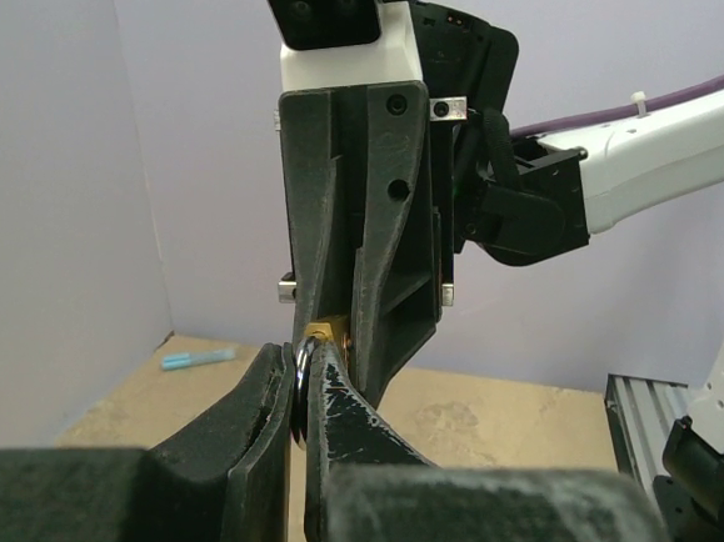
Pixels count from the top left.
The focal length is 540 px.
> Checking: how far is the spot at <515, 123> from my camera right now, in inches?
27
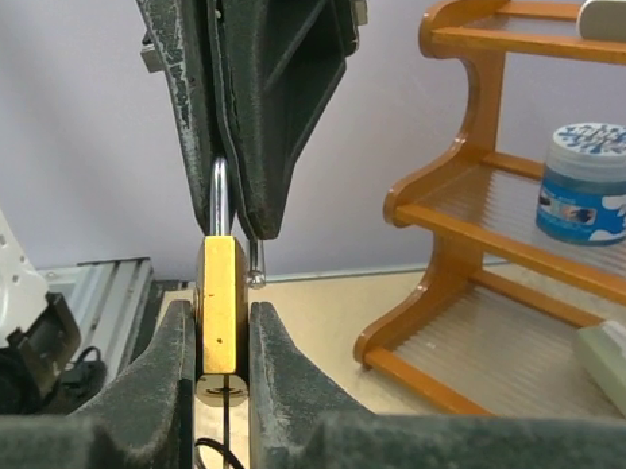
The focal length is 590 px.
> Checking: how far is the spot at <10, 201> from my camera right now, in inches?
27
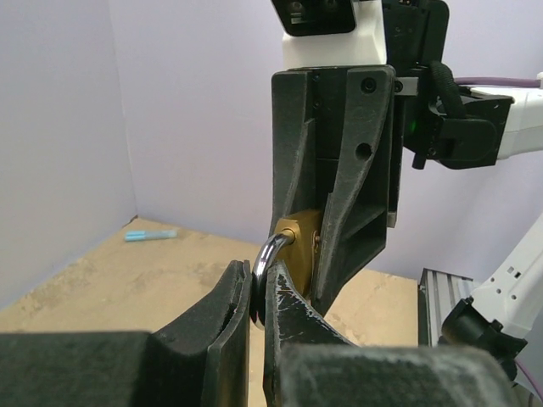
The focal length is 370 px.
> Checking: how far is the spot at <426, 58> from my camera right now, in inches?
10
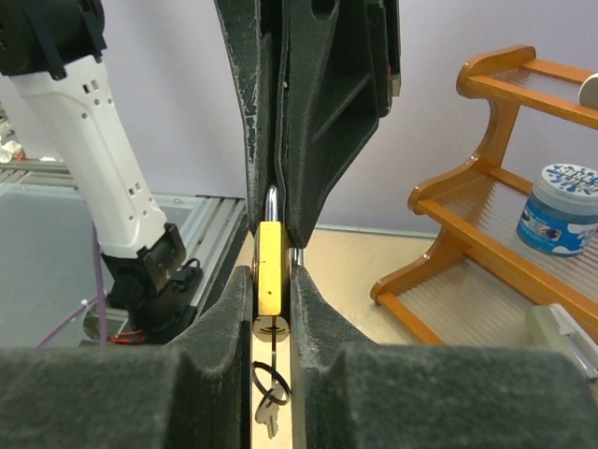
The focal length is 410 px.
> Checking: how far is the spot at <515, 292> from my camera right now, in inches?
22
